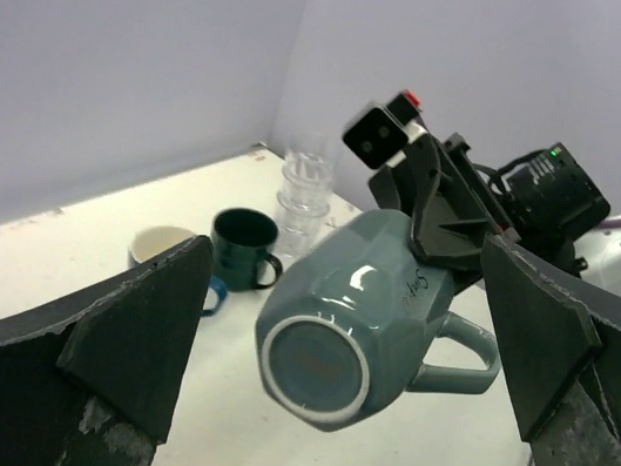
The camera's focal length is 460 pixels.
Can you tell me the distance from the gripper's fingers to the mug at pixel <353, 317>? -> around 3.3 centimetres
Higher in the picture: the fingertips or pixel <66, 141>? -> pixel <66, 141>
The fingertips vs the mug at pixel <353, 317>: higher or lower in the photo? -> higher
